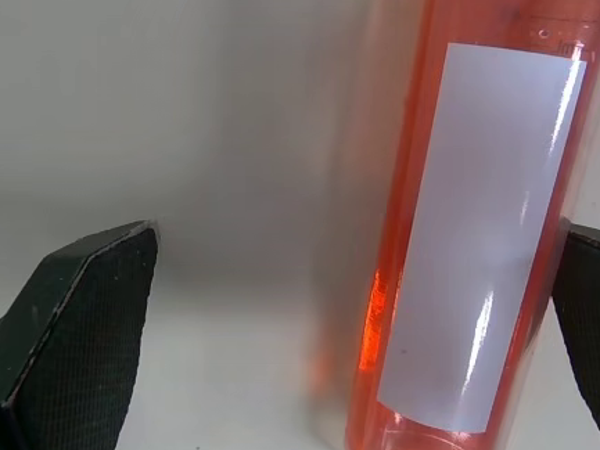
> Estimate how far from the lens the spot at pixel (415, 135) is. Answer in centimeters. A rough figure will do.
Around 8 centimeters.
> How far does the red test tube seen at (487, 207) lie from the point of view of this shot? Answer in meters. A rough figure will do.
I'd estimate 0.08 meters.
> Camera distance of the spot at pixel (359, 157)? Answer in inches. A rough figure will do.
4 inches.
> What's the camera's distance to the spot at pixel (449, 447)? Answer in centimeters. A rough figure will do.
9 centimeters, roughly.
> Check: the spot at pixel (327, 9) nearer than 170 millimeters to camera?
Yes.
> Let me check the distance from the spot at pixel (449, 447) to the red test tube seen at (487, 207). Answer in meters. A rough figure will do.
Around 0.04 meters.
